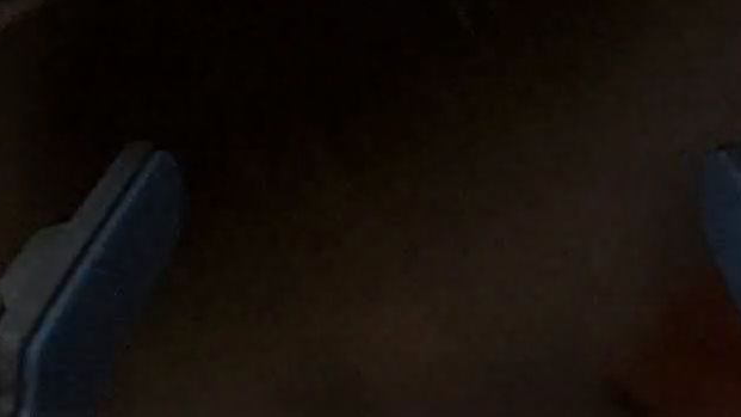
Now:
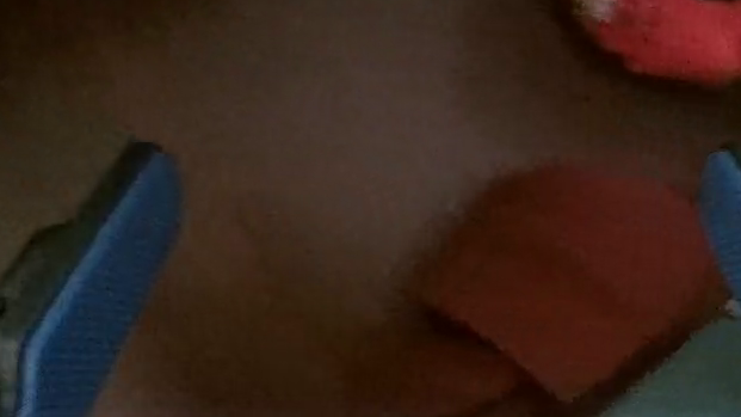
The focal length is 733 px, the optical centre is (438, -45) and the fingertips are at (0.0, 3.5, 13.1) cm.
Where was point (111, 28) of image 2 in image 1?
[338, 192]
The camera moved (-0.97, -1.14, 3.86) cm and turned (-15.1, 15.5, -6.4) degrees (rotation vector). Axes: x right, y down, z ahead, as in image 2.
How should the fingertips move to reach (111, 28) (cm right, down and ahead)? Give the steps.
Match in image 1: (338, 192)
Lens distortion: too large to triangulate
Estimated depth ≈ 18.3 cm
Right of the camera ≈ -8.8 cm
Down from the camera ≈ 2.0 cm
From the fingertips = (right, down, depth) - fingertips = (-8.8, 2.0, 18.3) - (0.0, 3.5, 13.1) = (-8.8, -1.5, 5.2) cm
Between the fingers? no
